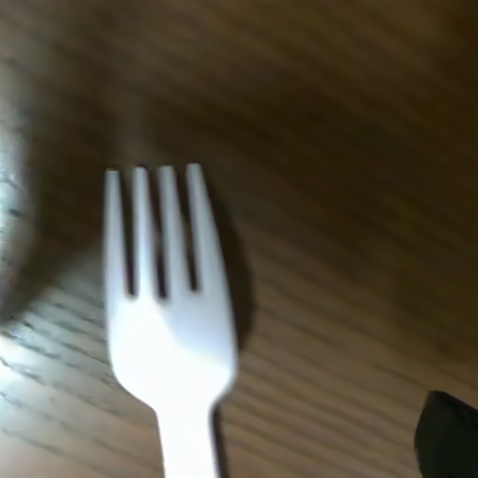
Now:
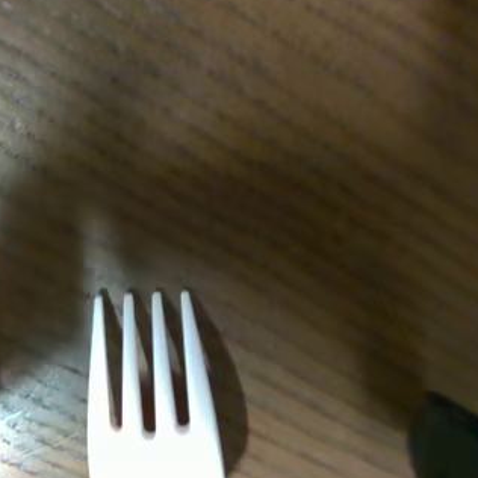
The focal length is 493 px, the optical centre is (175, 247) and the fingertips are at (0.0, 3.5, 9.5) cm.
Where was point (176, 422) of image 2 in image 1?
[188, 287]
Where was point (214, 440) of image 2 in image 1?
[223, 305]
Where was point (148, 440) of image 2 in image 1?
[162, 308]
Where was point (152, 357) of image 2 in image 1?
[163, 229]
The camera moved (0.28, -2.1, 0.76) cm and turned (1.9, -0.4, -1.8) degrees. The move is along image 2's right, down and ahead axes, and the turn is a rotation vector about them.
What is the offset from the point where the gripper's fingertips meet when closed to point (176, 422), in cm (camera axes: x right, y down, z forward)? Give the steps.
In image 1: (188, 287)
Lens distortion: small
Corrected for the turn = (188, 287) rotated by (-1.9, 0.4, 1.8) degrees = (190, 304)
Shift in y = 304 - 422 = -118 px
Pixels from centre = 304 - 247 = 57 px
Depth = (focal length * move down - pixels from centre * move ahead) / shift = (493 * (-2.1) - 57 * 0.76) / (-118) = (-1035.3 - 43.32) / (-118) = -1078.62 / (-118) = 9.1 cm
Right of the camera = (x - centre x) * depth / focal length = (176 - 175) * 9.1 / 493 = 0.0 cm
Down from the camera = (y - centre y) * depth / focal length = (422 - 247) * 9.1 / 493 = 3.2 cm
Offset = (right, down, depth) - fingertips = (0.0, 3.2, 9.1) - (0.0, 3.5, 9.5) = (0.0, -0.3, -0.4) cm
Would the fingertips close on that exact spot? yes
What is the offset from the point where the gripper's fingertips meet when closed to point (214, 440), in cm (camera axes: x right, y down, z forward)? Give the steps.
In image 1: (223, 305)
Lens distortion: small
Corrected for the turn = (223, 305) rotated by (-1.9, 0.4, 1.8) degrees = (225, 323)
Shift in y = 323 - 440 = -117 px
Pixels from centre = 323 - 247 = 76 px
Depth = (focal length * move down - pixels from centre * move ahead) / shift = (493 * (-2.1) - 76 * 0.76) / (-117) = (-1035.3 - 57.76) / (-117) = -1093.06 / (-117) = 9.3 cm
Right of the camera = (x - centre x) * depth / focal length = (214 - 175) * 9.3 / 493 = 0.7 cm
Down from the camera = (y - centre y) * depth / focal length = (440 - 247) * 9.3 / 493 = 3.6 cm
Offset = (right, down, depth) - fingertips = (0.7, 3.6, 9.3) - (0.0, 3.5, 9.5) = (0.7, 0.1, -0.2) cm
Would the fingertips close on that exact spot? yes
